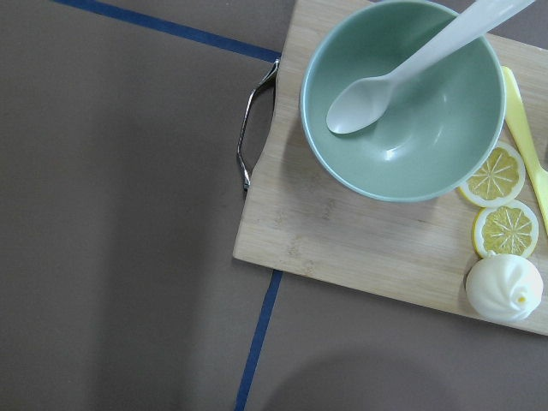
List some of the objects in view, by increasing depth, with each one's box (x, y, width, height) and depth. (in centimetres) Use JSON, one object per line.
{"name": "white spoon", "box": [326, 0, 209, 134], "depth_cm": 30.1}
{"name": "green bowl", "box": [300, 0, 205, 202], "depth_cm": 30.5}
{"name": "yellow plastic utensil", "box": [503, 67, 45, 165], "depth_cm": 34.0}
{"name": "wooden cutting board", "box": [234, 0, 314, 335], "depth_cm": 34.3}
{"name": "lemon slice", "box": [460, 141, 66, 66], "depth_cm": 34.4}
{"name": "lemon slice", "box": [473, 200, 66, 58], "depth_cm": 34.8}

